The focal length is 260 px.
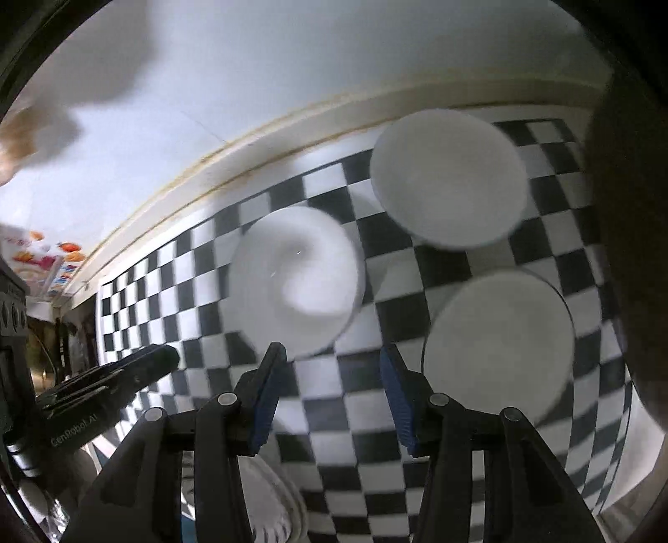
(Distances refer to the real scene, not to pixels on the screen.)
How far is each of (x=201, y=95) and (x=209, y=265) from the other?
0.631 ft

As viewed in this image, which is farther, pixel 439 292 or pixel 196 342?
pixel 196 342

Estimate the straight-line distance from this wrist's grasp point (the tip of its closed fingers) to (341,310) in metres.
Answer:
0.08

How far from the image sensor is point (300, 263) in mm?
230

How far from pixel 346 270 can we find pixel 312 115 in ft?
0.49

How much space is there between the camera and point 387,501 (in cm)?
18.9

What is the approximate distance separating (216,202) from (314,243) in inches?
6.30

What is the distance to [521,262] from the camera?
172 mm

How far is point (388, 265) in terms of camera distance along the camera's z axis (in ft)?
0.69

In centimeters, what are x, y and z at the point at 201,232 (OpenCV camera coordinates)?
(-17.3, -6.5, 29.3)

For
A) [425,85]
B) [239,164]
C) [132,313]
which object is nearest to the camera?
[425,85]

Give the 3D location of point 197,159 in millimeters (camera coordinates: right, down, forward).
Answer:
(-158, -139, 237)

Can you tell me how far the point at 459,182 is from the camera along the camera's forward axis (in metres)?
0.18

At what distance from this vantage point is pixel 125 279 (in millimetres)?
371

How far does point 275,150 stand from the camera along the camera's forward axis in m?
0.24

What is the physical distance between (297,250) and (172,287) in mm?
210

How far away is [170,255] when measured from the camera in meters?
0.32

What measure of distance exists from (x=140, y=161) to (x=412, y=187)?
0.29m

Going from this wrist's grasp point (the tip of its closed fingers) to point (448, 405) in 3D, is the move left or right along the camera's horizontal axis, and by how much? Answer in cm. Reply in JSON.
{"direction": "right", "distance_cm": 3.2}

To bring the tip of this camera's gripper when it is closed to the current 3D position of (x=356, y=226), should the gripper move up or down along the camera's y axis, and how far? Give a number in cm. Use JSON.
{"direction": "up", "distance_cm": 8.7}

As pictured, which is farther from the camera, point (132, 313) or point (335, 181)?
point (132, 313)

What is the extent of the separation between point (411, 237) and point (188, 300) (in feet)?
0.90

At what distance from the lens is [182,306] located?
0.971ft

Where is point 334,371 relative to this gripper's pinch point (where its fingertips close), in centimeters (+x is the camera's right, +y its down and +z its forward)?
(-0.4, 4.2, 9.1)

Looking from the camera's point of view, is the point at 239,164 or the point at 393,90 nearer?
the point at 393,90

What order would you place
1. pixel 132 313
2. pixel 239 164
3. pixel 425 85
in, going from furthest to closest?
pixel 132 313
pixel 239 164
pixel 425 85

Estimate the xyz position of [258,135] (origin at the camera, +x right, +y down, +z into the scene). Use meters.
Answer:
(-0.078, -0.147, 0.218)
